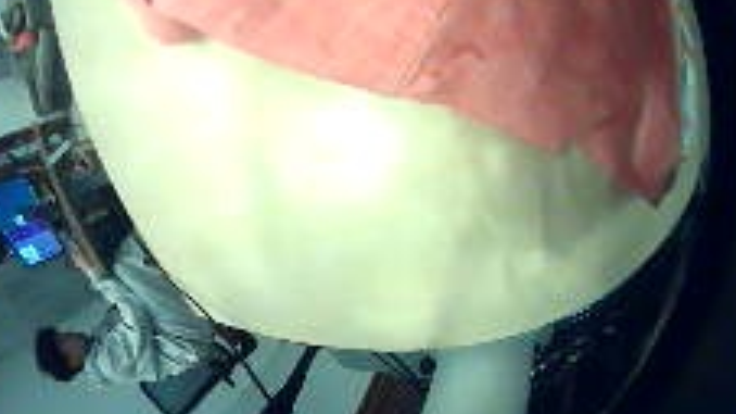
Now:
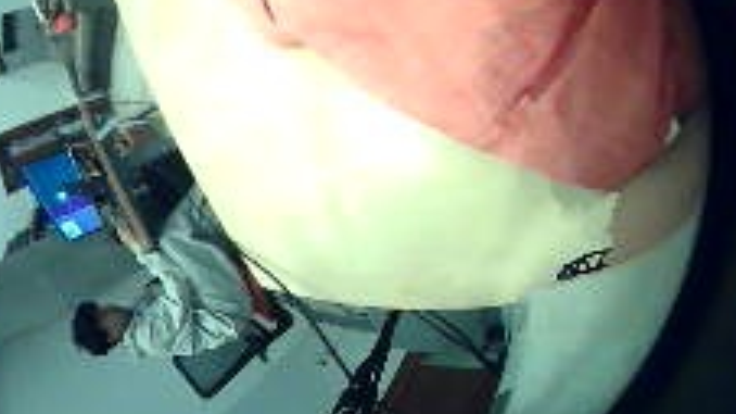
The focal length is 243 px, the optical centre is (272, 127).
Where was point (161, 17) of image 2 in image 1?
[85, 51]
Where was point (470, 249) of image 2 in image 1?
[359, 294]
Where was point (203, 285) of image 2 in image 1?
[160, 311]
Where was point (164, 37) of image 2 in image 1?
[88, 70]
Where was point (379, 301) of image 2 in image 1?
[292, 334]
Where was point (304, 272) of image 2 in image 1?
[224, 302]
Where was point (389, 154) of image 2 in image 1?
[260, 197]
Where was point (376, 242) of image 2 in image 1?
[271, 279]
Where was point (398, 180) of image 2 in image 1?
[274, 222]
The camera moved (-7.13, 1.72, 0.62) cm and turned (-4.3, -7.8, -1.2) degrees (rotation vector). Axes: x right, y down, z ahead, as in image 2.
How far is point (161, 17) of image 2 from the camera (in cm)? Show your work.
Match in image 1: (85, 51)
Lens distortion: too large to triangulate
Depth: about 31.3 cm
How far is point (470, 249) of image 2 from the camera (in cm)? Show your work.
Match in image 1: (359, 294)
Lens distortion: too large to triangulate
Depth: about 14.1 cm
